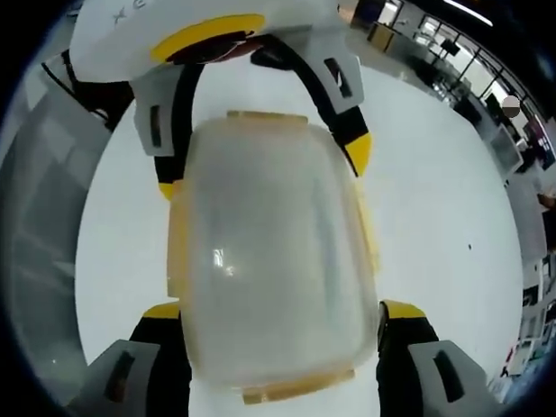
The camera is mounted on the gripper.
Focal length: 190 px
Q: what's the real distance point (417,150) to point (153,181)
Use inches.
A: Around 15.6 inches, point to point.
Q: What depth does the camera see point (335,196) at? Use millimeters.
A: Approximately 168 millimeters.
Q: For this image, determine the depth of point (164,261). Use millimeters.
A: The camera is 151 millimeters from point (164,261).
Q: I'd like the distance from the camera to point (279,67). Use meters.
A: 0.299 meters from the camera.
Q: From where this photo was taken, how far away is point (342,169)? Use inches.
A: Its depth is about 6.9 inches.
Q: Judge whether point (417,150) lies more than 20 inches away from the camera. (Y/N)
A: N
